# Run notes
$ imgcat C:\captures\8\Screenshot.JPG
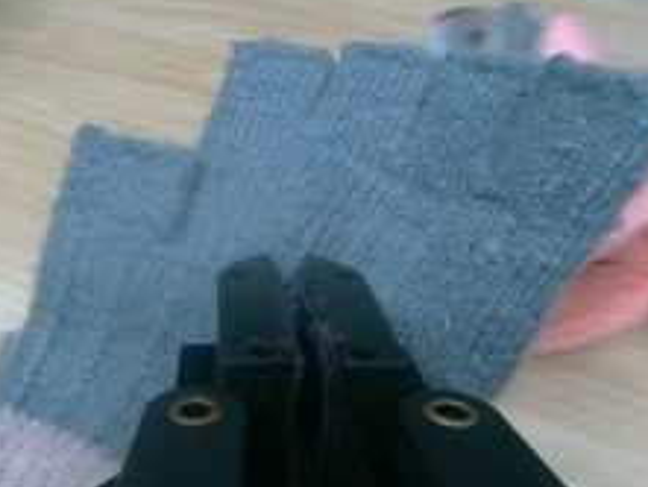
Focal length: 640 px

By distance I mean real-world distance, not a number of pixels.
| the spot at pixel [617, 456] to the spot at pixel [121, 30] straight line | 35 cm |
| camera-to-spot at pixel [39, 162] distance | 31 cm |
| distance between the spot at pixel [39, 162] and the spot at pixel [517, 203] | 27 cm |
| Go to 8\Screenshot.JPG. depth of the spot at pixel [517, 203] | 11 cm |
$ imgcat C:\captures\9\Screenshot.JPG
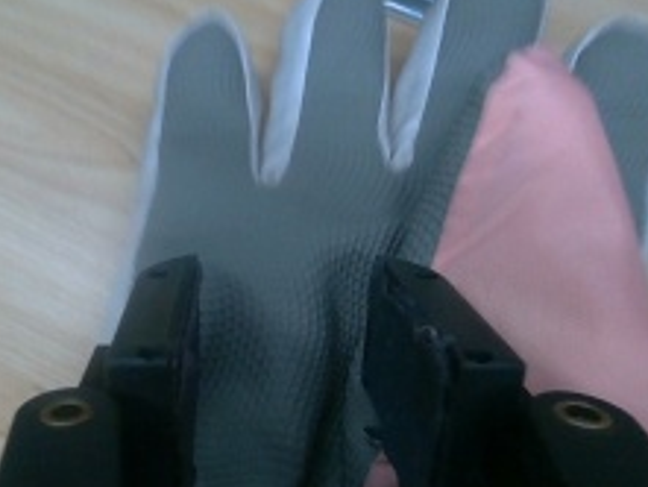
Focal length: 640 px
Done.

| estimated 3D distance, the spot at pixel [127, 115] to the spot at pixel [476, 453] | 12 cm |
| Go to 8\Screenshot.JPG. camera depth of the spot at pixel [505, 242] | 11 cm |
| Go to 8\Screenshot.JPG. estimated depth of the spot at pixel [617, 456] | 23 cm |
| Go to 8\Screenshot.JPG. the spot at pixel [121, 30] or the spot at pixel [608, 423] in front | the spot at pixel [608, 423] |
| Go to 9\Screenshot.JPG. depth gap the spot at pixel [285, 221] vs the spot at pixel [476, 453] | 3 cm |
